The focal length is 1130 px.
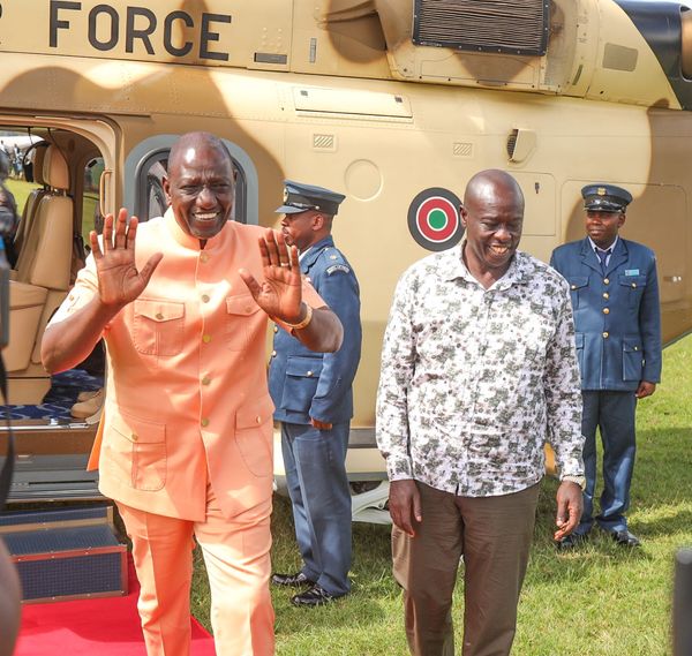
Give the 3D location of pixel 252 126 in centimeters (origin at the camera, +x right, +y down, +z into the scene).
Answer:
(-47, -100, 559)

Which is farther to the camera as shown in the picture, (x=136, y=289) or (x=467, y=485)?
(x=467, y=485)

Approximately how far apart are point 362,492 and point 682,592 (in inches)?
192

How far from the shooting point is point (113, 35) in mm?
5438

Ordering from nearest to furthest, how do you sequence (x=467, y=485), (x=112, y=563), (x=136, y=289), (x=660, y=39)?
(x=136, y=289)
(x=467, y=485)
(x=112, y=563)
(x=660, y=39)

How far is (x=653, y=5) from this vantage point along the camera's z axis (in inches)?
263

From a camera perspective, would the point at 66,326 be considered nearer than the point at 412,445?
Yes

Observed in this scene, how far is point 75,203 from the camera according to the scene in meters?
7.47

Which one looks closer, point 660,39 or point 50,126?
point 50,126

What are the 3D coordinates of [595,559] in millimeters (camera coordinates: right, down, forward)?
(1267, 1176, 5719)

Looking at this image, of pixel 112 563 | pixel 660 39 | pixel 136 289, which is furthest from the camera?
pixel 660 39

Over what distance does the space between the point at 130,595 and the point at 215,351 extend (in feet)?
7.52

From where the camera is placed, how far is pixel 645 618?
4914 mm

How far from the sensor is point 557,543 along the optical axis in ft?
19.7

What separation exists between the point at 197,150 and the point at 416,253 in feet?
9.22

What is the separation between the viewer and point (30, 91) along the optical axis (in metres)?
5.25

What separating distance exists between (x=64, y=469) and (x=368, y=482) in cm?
156

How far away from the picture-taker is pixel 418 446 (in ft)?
11.7

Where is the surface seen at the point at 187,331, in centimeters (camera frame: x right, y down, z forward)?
(-45, 1, 318)

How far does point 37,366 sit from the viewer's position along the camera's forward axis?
617 centimetres

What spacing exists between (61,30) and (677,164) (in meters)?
3.55

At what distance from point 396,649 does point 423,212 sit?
232cm

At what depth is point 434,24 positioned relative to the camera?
5.91 m
